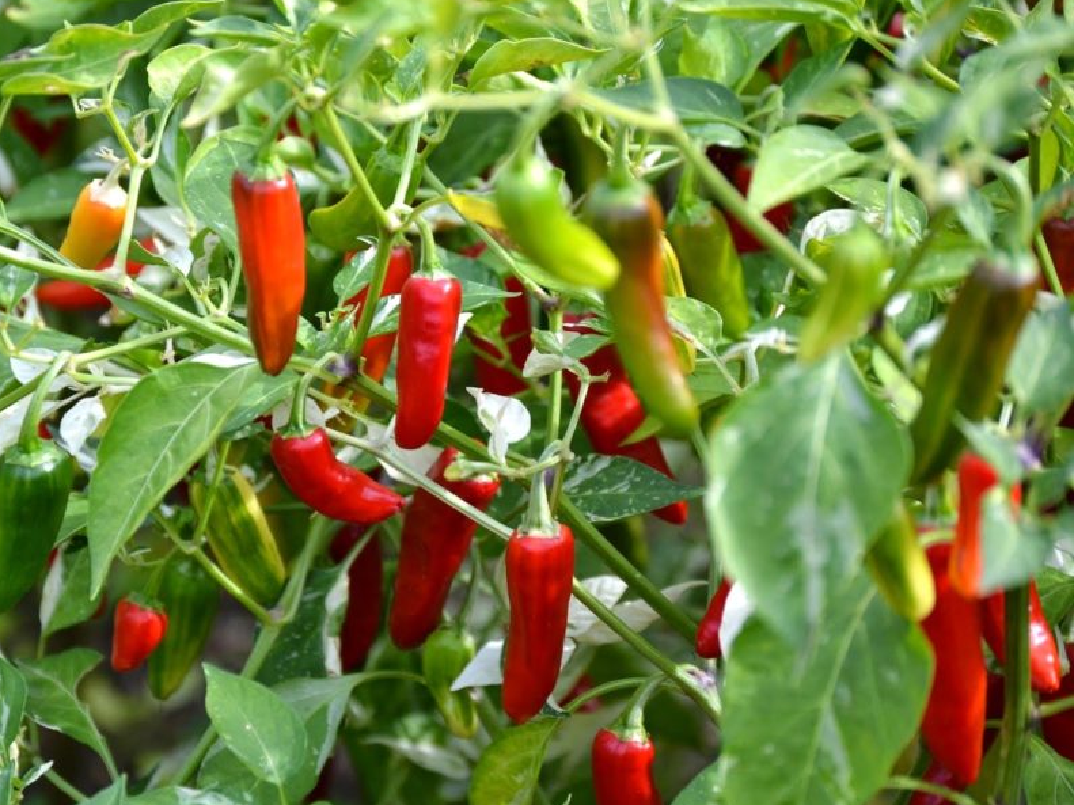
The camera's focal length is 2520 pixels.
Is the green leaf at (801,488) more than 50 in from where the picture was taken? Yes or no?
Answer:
no
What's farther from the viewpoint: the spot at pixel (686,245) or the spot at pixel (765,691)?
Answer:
spot at pixel (686,245)
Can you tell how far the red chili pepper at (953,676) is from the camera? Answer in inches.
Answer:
25.9
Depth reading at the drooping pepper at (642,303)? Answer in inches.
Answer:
24.0
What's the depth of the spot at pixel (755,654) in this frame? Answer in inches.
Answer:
23.8
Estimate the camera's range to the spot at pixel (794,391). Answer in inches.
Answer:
21.8
